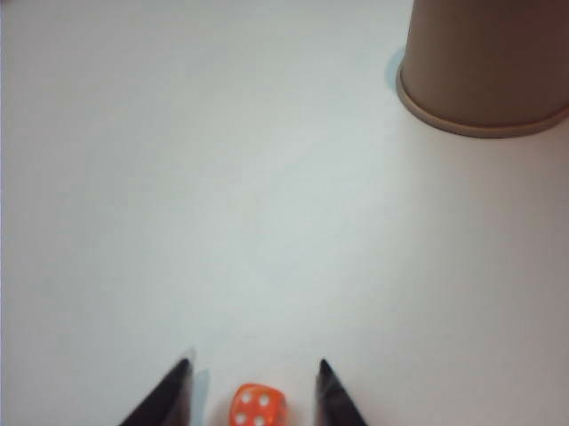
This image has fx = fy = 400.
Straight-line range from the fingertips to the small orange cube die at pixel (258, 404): 0.008 meters.
